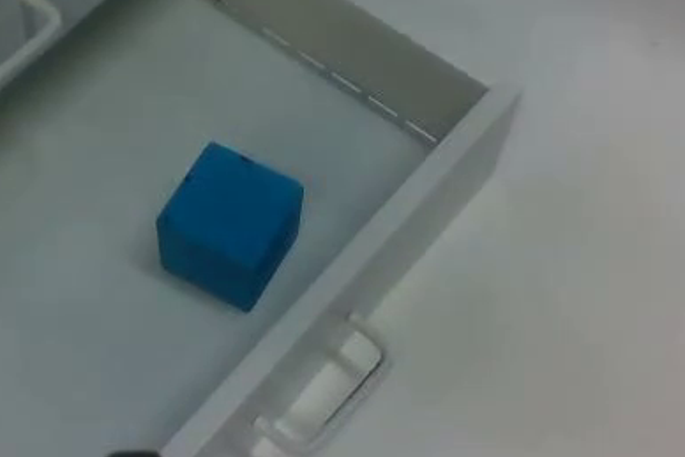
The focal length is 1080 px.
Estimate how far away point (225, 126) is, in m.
0.59
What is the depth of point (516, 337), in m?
0.50
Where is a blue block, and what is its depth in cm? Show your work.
Position in the image: (230, 219)
Edge pixels: (197, 284), (260, 164)
Size in pixels = √((260 − 197)² + (284 − 164)²) = 136 px
True size ≈ 6.5 cm
Distance = focal length × true size ÷ size in pixels = 1080 × 6.5 ÷ 136 = 51.6 cm
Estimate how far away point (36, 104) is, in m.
0.59
